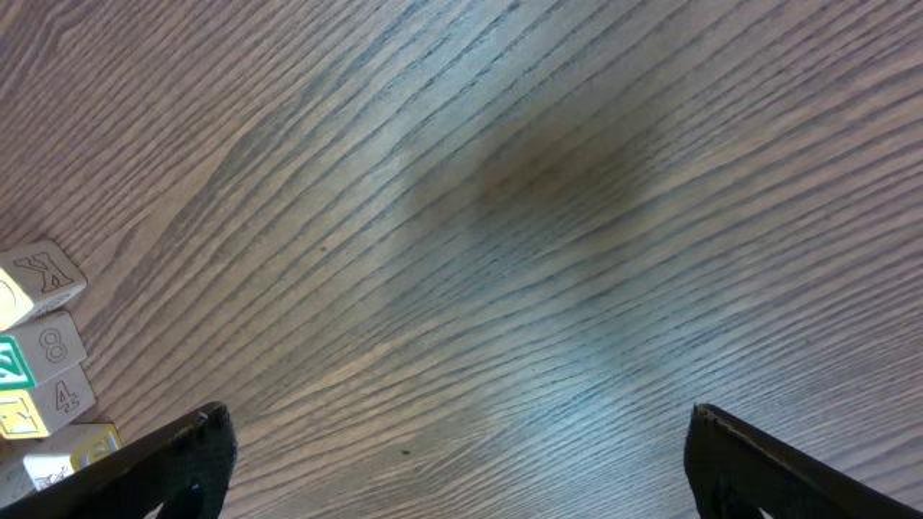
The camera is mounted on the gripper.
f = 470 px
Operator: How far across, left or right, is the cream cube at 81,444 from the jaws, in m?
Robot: 0.215 m left
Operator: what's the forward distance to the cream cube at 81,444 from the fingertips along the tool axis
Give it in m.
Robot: 0.122 m
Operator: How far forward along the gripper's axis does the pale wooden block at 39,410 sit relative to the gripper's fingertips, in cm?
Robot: 11.7 cm
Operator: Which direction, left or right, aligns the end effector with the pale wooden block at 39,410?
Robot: left
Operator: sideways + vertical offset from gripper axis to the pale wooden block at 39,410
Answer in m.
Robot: 0.223 m left, then 0.105 m down
